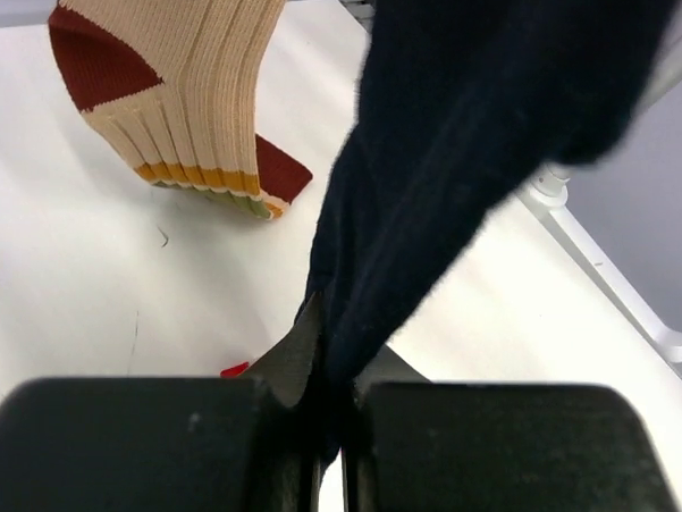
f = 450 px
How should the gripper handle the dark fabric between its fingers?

Keep a firm but gentle hold on it and move slowly so the soft cloth doesn't slip or snag.

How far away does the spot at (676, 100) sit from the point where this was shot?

About 0.380 m from the camera.

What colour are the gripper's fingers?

The gripper's fingers are black.

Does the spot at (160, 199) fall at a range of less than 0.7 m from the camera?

Yes

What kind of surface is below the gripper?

It is a plain white, flat surface with a few small marks on it.

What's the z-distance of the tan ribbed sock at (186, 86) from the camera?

Looks like 0.182 m.

